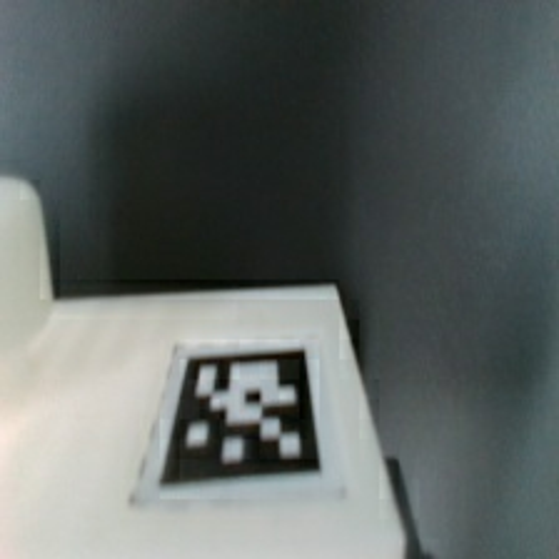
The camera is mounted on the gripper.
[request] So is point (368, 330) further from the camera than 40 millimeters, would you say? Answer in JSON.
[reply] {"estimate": true}
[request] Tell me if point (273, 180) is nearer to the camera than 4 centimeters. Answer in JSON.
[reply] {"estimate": false}
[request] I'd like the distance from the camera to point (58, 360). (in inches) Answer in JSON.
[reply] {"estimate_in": 2.6}
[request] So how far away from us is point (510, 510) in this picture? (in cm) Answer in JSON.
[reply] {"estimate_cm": 9.8}
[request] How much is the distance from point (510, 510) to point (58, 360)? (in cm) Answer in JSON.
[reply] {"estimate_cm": 10.2}
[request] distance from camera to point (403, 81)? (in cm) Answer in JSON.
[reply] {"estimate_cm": 7.8}
